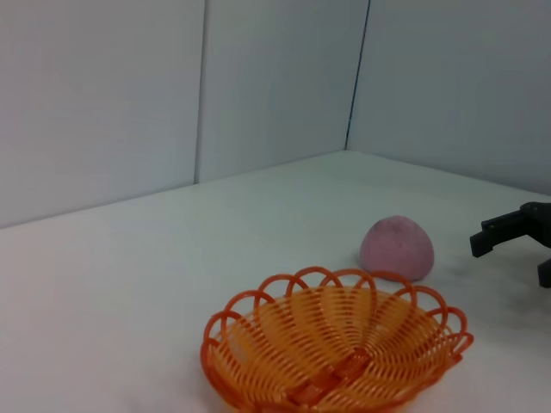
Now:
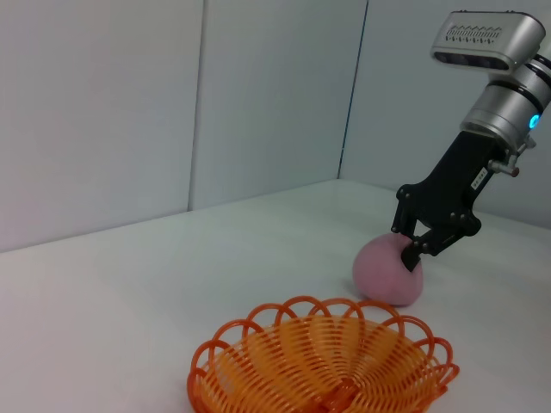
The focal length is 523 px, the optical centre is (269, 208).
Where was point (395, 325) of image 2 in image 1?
[407, 295]
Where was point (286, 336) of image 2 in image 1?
[297, 307]
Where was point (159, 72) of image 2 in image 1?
[163, 42]
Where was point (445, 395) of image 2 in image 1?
[459, 363]
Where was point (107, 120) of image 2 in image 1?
[111, 92]
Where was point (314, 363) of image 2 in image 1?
[326, 333]
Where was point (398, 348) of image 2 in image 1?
[410, 318]
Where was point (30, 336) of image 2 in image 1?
[41, 309]
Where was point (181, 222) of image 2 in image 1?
[188, 195]
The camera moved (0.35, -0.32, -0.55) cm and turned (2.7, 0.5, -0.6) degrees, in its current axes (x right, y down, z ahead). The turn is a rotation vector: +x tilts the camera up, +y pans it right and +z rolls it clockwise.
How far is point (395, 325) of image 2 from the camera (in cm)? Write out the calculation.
Same point in image 1: (407, 295)
Lens distortion: small
Corrected for the turn = (407, 295) rotated by (-2.7, -0.5, 0.6) degrees = (402, 322)
Parallax in x = 402 − 395 = 7 px, too small to triangulate
Depth ≈ 39.6 cm
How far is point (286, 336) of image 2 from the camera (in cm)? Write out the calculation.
Same point in image 1: (297, 307)
Lens distortion: small
Corrected for the turn = (297, 307) rotated by (-2.7, -0.5, 0.6) degrees = (292, 333)
Parallax in x = 292 − 286 = 6 px, too small to triangulate
Depth ≈ 33.7 cm
